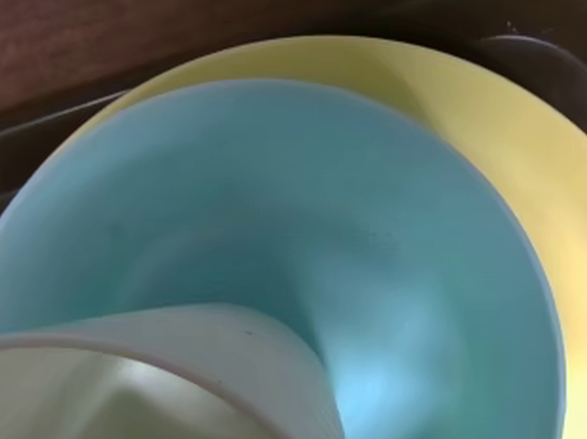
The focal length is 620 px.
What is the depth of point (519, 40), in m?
0.166
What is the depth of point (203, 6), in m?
0.172
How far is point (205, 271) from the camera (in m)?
0.163
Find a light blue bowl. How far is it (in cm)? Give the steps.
Position in the image: (262, 195)
Opposite edges: (49, 163), (562, 416)
Size in the image = √((562 − 49)² + (416 − 163)²) = 572 px
Actual size ≈ 13.5 cm
Depth = focal length × actual size ÷ size in the image = 620 × 13.5 ÷ 572 = 14.6 cm
